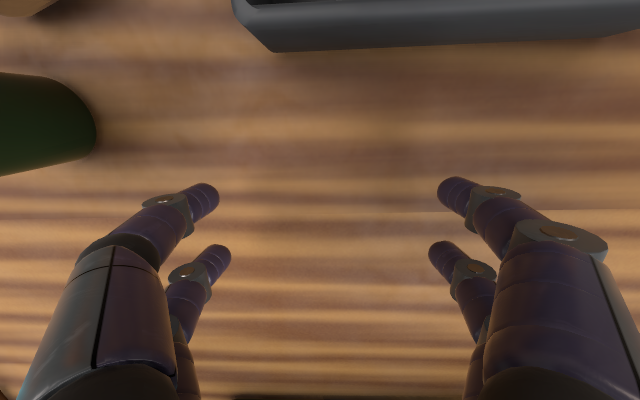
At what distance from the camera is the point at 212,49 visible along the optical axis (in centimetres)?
15.9

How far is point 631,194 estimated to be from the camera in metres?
0.19

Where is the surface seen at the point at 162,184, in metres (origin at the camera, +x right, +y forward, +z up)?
(-0.131, 0.196, 0.013)

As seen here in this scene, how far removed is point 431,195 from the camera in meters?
0.19

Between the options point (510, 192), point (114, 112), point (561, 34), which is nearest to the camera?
point (510, 192)

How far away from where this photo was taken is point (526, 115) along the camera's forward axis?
16.7cm

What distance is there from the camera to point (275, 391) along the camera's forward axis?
0.29 meters

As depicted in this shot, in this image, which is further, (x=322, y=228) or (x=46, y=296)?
(x=46, y=296)

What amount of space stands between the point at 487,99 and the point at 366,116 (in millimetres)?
84

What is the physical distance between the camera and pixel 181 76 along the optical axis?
165mm

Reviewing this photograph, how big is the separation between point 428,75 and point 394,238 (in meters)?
0.13

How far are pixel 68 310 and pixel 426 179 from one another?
0.651 ft

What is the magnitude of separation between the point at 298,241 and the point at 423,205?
0.11m

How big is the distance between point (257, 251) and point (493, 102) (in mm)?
220

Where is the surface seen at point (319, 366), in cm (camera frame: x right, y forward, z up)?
(-0.1, 27.3, -19.3)

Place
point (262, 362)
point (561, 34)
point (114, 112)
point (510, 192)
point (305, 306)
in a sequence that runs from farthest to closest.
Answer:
point (262, 362)
point (305, 306)
point (114, 112)
point (561, 34)
point (510, 192)

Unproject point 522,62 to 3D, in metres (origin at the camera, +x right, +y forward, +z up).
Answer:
(0.134, 0.156, 0.091)

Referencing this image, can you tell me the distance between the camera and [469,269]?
127 millimetres

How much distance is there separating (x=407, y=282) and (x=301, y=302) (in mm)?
106

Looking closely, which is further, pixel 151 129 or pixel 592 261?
pixel 151 129

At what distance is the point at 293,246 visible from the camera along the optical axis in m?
0.21

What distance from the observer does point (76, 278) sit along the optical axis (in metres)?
0.06

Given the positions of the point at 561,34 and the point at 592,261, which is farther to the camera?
the point at 561,34
